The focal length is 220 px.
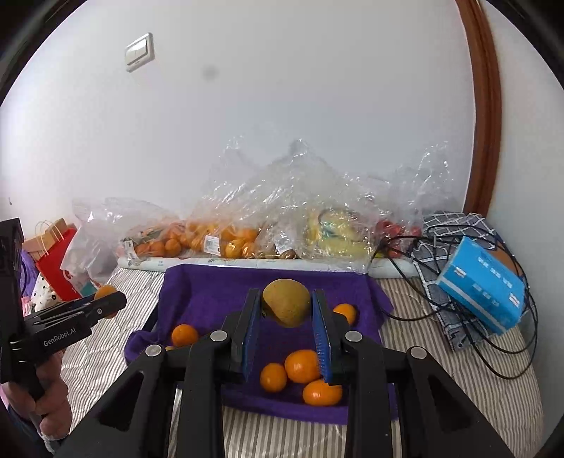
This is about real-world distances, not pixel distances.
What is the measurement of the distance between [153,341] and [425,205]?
571mm

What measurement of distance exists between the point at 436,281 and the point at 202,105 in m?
0.545

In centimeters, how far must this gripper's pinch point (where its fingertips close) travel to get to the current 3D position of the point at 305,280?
21.2

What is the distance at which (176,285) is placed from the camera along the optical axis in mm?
344

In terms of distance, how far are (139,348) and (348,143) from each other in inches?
20.66

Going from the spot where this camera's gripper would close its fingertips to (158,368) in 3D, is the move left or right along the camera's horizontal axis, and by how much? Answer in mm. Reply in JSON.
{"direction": "left", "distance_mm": 45}

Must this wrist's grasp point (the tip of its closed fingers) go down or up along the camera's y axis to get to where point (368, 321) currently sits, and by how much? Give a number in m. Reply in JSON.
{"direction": "down", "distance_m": 0.067}

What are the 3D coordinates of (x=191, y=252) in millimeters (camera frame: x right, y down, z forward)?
(-221, 30, 471)

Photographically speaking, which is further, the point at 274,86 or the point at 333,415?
the point at 274,86

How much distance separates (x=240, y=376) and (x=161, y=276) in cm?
44.1

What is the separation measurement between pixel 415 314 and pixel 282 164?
36.1 cm

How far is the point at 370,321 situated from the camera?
9.73 inches

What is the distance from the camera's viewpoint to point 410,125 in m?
0.357

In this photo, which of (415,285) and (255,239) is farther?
(255,239)

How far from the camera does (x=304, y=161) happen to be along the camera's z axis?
1.331 feet

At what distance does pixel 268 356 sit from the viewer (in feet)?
0.847

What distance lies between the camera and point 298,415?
0.582ft

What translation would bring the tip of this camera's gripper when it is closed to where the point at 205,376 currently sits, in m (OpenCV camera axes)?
(-0.027, 0.007, -0.074)

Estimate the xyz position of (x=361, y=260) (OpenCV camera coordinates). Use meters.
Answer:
(0.118, 0.033, 0.326)

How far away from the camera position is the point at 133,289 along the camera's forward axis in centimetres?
39.2

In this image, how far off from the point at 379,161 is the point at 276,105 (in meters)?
0.242

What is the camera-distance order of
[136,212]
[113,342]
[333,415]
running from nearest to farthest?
[333,415] → [113,342] → [136,212]

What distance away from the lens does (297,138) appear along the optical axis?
40.3cm

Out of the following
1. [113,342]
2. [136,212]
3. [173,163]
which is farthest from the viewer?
[173,163]

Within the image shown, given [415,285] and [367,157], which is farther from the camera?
[367,157]

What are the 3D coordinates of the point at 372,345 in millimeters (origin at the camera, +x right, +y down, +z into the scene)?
(32, 40, 70)

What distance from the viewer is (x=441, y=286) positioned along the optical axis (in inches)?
10.49
